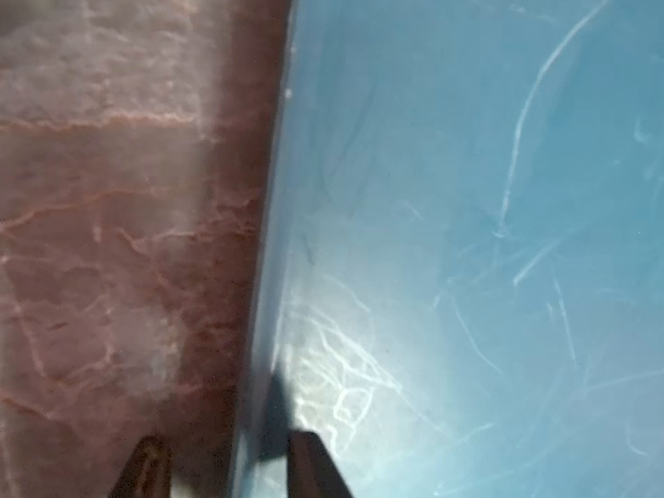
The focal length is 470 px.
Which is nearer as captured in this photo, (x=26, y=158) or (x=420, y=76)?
(x=26, y=158)

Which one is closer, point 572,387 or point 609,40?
point 609,40

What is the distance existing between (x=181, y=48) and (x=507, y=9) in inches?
2.59

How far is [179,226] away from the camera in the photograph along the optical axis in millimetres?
86

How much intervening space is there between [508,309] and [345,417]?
0.144 ft

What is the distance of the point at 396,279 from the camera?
4.26 inches

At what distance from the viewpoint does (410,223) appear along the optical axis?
106 millimetres

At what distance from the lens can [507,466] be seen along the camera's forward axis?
0.135 meters

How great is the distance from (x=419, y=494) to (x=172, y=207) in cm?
8.9

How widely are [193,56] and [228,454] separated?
0.078 m

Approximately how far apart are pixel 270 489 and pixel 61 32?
9.7 cm

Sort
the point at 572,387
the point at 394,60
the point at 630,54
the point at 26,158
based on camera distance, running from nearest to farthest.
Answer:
the point at 26,158
the point at 394,60
the point at 630,54
the point at 572,387

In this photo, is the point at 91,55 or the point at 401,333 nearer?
the point at 91,55

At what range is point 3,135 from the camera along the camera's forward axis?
68mm

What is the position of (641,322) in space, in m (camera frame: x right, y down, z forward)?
(0.073, 0.015, 0.138)

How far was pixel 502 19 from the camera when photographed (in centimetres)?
10.0

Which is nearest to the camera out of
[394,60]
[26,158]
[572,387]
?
[26,158]

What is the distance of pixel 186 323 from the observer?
0.092 meters

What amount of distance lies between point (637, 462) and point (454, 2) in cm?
12.5

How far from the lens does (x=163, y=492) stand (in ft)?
0.289

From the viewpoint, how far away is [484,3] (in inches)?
3.84

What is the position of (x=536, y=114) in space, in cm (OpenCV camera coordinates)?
(4.2, -2.8, 10.9)

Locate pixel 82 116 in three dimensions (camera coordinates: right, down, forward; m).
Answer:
(-0.043, -0.021, 0.073)
